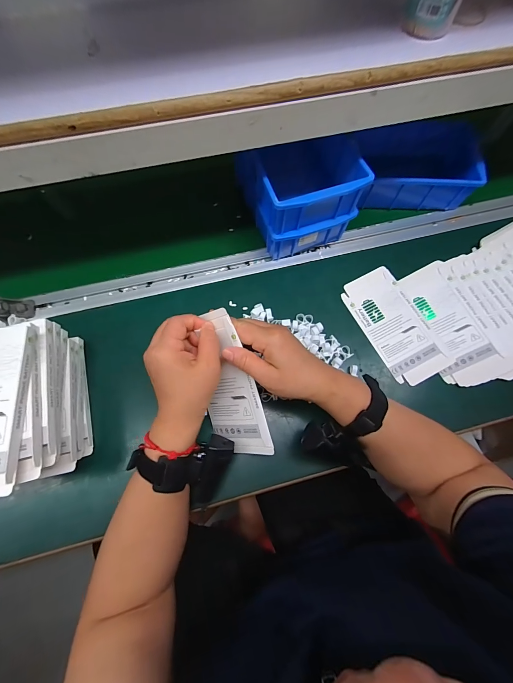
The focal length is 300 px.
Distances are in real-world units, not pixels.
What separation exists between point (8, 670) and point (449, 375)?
1381 millimetres

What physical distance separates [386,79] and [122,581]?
536 millimetres

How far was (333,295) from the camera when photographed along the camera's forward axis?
1.458 feet

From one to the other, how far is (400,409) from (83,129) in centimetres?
40.4

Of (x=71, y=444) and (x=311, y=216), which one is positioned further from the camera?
(x=311, y=216)

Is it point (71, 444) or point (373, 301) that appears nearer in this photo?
point (71, 444)

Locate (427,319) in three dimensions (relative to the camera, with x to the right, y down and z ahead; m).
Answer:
(0.248, -0.032, 0.428)

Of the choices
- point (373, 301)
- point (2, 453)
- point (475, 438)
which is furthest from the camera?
point (475, 438)

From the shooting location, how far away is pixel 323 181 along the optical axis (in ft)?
1.516

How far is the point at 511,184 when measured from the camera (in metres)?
0.740

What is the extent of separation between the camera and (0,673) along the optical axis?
832 millimetres

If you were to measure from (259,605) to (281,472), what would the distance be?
0.423 ft

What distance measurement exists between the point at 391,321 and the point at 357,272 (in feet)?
0.303

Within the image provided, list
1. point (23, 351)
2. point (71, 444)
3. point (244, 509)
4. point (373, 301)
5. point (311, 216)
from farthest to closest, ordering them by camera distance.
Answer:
point (244, 509) → point (373, 301) → point (311, 216) → point (71, 444) → point (23, 351)

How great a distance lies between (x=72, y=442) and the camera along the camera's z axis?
32.8cm

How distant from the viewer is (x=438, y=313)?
426 mm

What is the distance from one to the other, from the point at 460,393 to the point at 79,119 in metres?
0.523

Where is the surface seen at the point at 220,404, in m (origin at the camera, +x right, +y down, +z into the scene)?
(-0.044, 0.077, 0.362)

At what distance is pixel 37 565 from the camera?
0.948 meters

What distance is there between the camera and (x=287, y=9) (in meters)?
0.418

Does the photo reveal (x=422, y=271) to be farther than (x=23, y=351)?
Yes

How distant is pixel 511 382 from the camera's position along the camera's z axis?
1.319ft

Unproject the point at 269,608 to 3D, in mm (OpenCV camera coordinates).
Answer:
(13, 261, 289)
